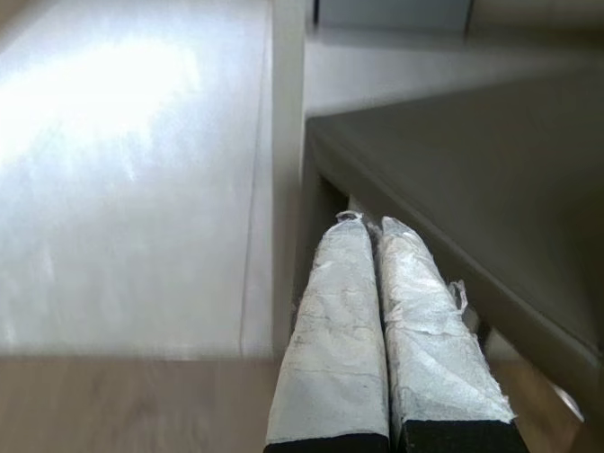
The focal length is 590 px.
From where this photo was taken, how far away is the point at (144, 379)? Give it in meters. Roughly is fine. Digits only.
1.03
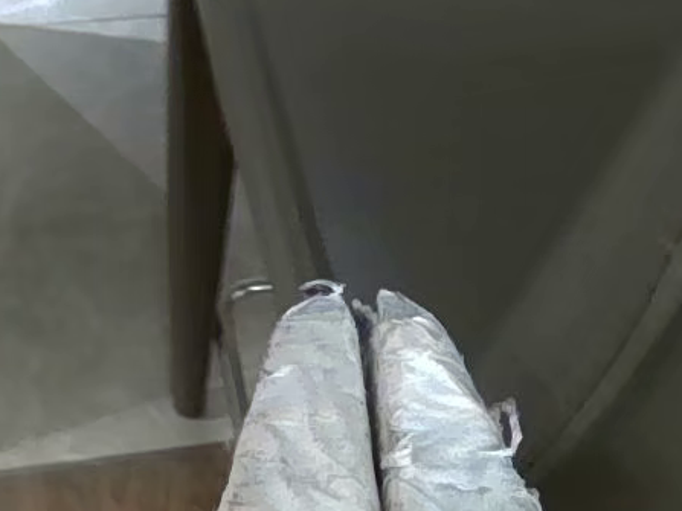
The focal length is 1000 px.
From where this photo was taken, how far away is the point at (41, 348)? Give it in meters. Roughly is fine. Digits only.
0.92
